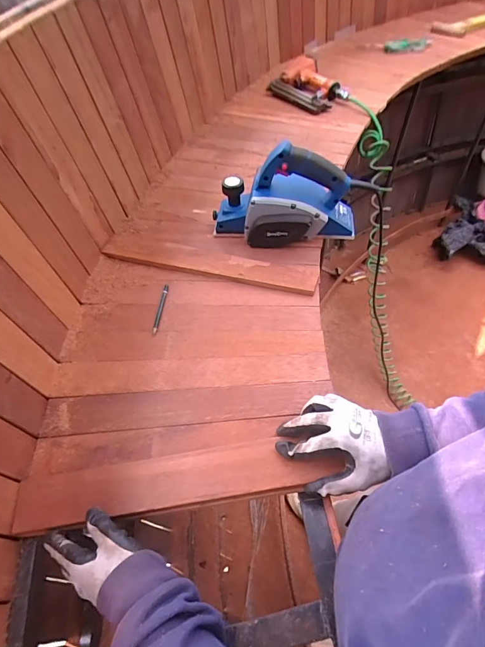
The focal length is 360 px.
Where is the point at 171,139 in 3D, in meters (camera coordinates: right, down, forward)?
(-0.180, -0.453, 0.987)

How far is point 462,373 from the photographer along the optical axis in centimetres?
147.6

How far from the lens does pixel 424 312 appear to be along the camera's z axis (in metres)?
1.700

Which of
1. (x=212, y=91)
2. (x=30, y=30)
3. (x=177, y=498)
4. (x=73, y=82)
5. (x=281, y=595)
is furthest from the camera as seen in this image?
(x=212, y=91)

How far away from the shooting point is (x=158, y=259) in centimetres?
71.6

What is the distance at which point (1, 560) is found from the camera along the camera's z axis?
38.3 cm

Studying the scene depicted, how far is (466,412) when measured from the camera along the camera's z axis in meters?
0.394

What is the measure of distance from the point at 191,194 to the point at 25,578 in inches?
30.22

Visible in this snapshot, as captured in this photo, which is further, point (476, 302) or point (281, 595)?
point (476, 302)

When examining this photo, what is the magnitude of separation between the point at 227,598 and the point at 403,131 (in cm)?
201.0

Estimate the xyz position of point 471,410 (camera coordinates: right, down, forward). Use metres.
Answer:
(0.253, 0.100, 0.394)

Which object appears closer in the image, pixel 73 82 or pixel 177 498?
pixel 177 498

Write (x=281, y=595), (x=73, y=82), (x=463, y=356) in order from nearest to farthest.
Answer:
(x=73, y=82) < (x=281, y=595) < (x=463, y=356)

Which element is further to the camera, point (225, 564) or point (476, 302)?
point (476, 302)

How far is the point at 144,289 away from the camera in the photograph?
0.679m

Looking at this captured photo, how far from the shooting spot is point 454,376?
4.830 feet

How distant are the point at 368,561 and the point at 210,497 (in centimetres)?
20.2

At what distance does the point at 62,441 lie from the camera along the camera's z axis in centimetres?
49.1

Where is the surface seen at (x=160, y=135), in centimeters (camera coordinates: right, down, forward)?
(-20.1, -44.5, 94.9)

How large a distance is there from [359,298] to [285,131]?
91.4cm

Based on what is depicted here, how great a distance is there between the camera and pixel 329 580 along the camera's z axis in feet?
1.217

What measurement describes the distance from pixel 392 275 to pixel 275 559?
136.4 centimetres

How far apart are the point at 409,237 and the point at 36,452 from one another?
1955 mm
